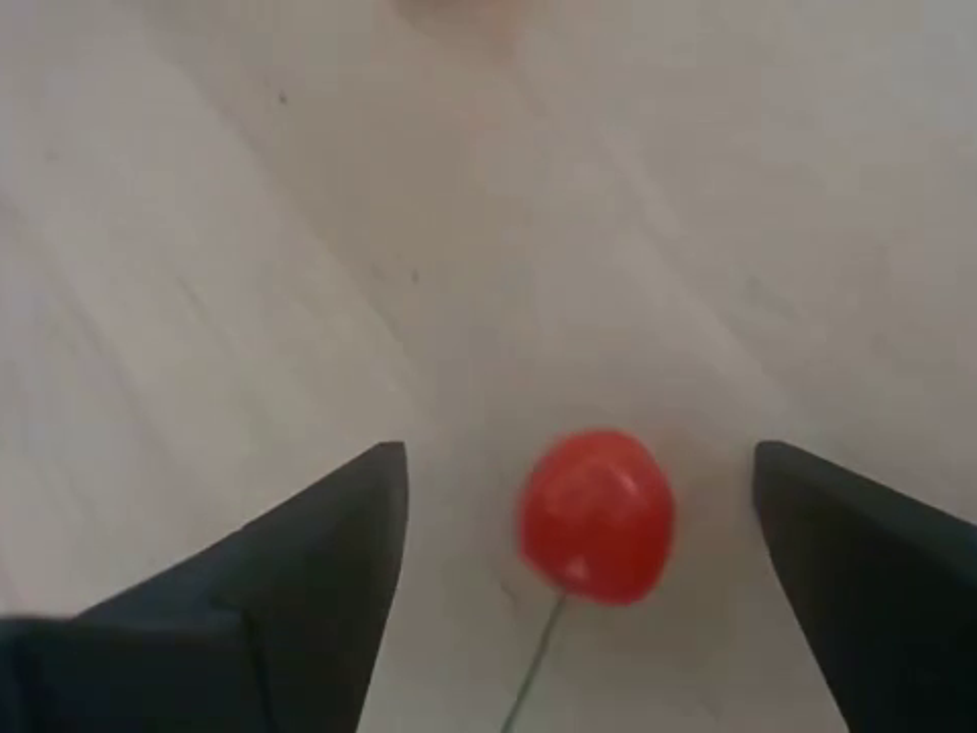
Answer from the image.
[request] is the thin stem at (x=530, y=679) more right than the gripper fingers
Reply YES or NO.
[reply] NO.
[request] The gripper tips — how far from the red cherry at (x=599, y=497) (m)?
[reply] Roughly 0.011 meters.
